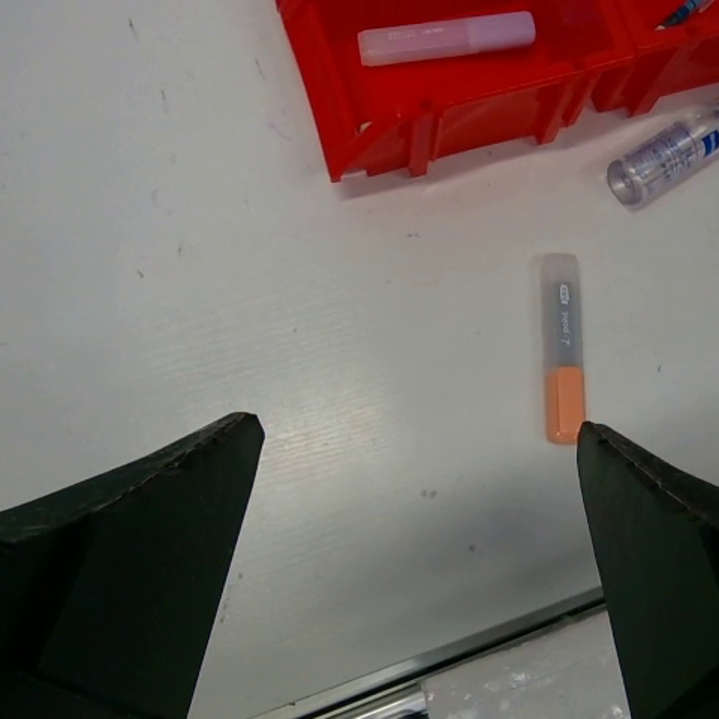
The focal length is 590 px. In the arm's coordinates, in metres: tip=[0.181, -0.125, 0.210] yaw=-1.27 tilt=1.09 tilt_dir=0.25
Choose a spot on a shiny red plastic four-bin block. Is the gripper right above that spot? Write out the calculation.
Shiny red plastic four-bin block: at (390, 119)
Going straight down, the gripper lands at: (394, 463)
Error right in the picture ≈ -0.009 m
Error up in the picture ≈ 0.177 m
Picture right, in the arm's axes = (cos(yaw), sin(yaw)) = (cos(-1.27), sin(-1.27)) = (0.296, -0.955)
Picture up, in the arm's axes = (-sin(yaw), cos(yaw)) = (0.955, 0.296)
Move = error right · picture right + error up · picture up = -0.009 · (0.296, -0.955) + 0.177 · (0.955, 0.296) = (0.166, 0.061) m
Target = tip + move = (0.181, -0.125) + (0.166, 0.061) = (0.347, -0.064) m
Length of the move = √(0.166² + 0.061²) = 0.177 m
Lined up (within 0.02 m)? 0.177 ≥ 0.02, so no
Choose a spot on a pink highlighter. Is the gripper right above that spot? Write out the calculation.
Pink highlighter: at (466, 36)
Going straight down, the gripper lands at: (394, 463)
Error right in the picture ≈ 0.039 m
Error up in the picture ≈ 0.276 m
Picture right, in the arm's axes = (cos(yaw), sin(yaw)) = (cos(-1.27), sin(-1.27)) = (0.296, -0.955)
Picture up, in the arm's axes = (-sin(yaw), cos(yaw)) = (0.955, 0.296)
Move = error right · picture right + error up · picture up = 0.039 · (0.296, -0.955) + 0.276 · (0.955, 0.296) = (0.275, 0.044) m
Target = tip + move = (0.181, -0.125) + (0.275, 0.044) = (0.456, -0.081) m
Length of the move = √(0.275² + 0.044²) = 0.278 m
Lined up (within 0.02 m)? 0.278 ≥ 0.02, so no
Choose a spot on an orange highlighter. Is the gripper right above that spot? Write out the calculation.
Orange highlighter: at (560, 268)
Going straight down, the gripper lands at: (394, 463)
Error right in the picture ≈ 0.102 m
Error up in the picture ≈ 0.124 m
Picture right, in the arm's axes = (cos(yaw), sin(yaw)) = (cos(-1.27), sin(-1.27)) = (0.296, -0.955)
Picture up, in the arm's axes = (-sin(yaw), cos(yaw)) = (0.955, 0.296)
Move = error right · picture right + error up · picture up = 0.102 · (0.296, -0.955) + 0.124 · (0.955, 0.296) = (0.149, -0.061) m
Target = tip + move = (0.181, -0.125) + (0.149, -0.061) = (0.330, -0.186) m
Length of the move = √(0.149² + (-0.061)²) = 0.161 m
Lined up (within 0.02 m)? 0.161 ≥ 0.02, so no
